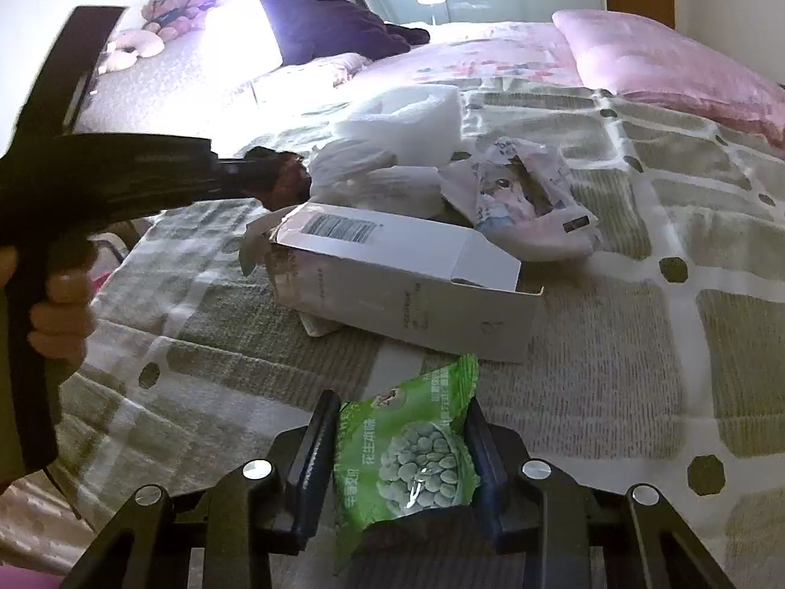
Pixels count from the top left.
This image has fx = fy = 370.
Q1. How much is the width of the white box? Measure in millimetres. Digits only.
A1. 46

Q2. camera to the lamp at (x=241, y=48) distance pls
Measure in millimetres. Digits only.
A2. 593

